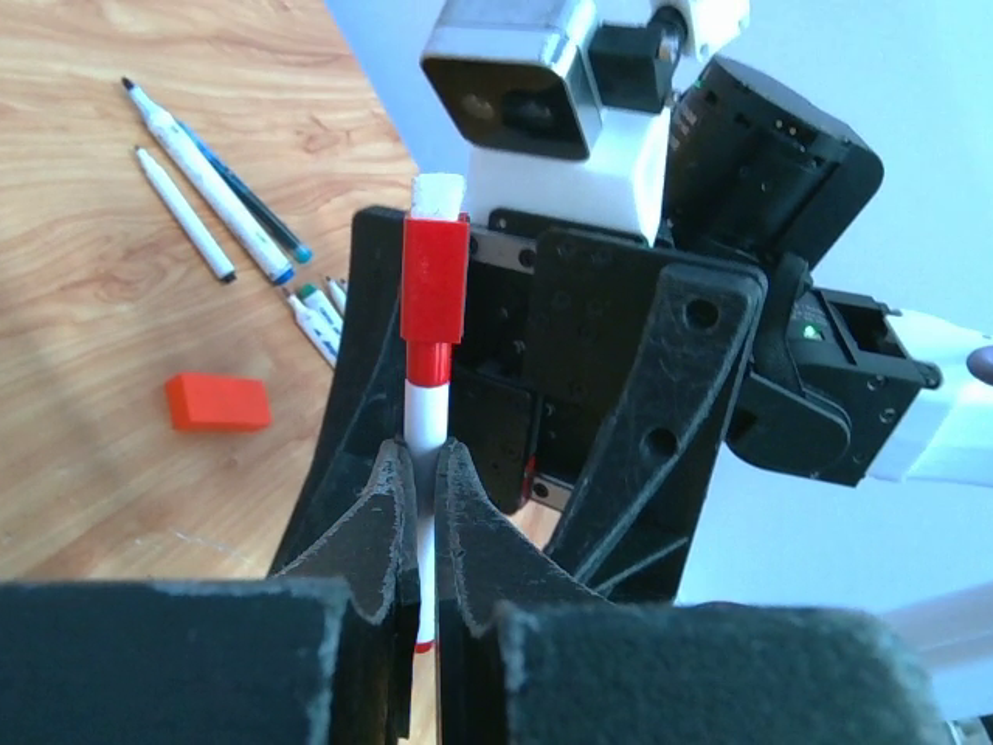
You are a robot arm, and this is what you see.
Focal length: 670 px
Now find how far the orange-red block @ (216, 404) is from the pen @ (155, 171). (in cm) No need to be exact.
The estimated distance from the orange-red block @ (216, 404) to the pen @ (155, 171) is 14 cm.
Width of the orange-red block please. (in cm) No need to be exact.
The span of the orange-red block from edge to edge is 3 cm.
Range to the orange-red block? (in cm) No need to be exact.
The distance from the camera to the orange-red block is 32 cm.
